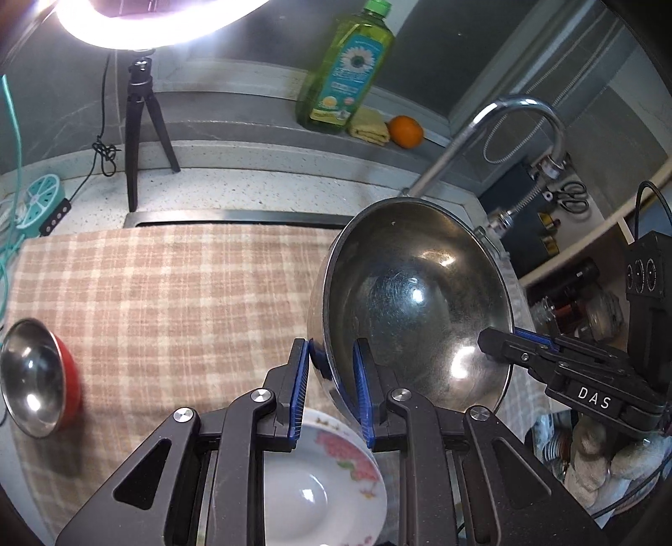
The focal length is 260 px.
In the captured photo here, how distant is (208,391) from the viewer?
0.205 meters

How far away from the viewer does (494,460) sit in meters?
0.044

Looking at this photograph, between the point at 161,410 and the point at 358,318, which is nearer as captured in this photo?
the point at 358,318

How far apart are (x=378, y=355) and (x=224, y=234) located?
22.6 cm

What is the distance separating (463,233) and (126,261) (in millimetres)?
325

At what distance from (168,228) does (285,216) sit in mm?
171

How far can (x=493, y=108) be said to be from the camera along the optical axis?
20.0 cm

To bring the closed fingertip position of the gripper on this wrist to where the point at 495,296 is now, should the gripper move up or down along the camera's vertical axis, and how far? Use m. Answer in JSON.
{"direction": "up", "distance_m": 0.022}

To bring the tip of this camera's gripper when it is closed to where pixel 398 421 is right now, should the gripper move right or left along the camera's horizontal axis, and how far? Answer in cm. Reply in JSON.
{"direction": "right", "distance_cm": 2.1}

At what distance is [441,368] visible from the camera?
0.154 meters

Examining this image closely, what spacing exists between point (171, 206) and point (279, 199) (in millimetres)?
168

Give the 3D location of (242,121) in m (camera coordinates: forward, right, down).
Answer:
(0.323, -0.134, -0.238)

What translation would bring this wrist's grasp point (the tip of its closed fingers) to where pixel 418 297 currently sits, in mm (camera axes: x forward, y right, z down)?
(34, 58, -23)

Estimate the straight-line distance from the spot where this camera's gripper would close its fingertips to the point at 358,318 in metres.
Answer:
0.026

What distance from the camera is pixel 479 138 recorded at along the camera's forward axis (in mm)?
538

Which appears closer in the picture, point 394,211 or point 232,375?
point 394,211

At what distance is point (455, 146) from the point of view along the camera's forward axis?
0.260 meters

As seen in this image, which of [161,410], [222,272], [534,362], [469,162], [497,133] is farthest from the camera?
[469,162]

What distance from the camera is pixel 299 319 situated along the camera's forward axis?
0.893 ft

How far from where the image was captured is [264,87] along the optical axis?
36.2 centimetres

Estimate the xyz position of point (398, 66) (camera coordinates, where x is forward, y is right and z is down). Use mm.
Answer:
(402, 144, -456)

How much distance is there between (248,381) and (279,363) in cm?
3.7

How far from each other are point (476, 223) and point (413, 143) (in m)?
0.289

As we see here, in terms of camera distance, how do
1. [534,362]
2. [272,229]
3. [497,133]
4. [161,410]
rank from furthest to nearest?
1. [497,133]
2. [272,229]
3. [161,410]
4. [534,362]

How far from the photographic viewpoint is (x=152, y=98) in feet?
0.637

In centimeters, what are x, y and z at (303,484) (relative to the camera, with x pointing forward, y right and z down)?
(18.2, -2.5, 18.9)
